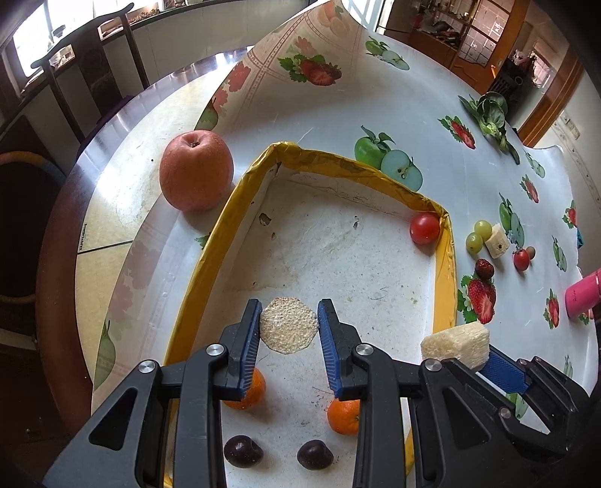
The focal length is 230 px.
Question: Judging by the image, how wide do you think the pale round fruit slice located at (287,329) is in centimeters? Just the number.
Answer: 2.9

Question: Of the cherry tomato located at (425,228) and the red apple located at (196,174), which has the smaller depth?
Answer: red apple

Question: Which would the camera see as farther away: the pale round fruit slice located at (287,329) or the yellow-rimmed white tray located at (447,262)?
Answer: yellow-rimmed white tray

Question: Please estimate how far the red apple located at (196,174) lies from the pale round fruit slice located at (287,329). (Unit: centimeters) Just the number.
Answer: 13.1

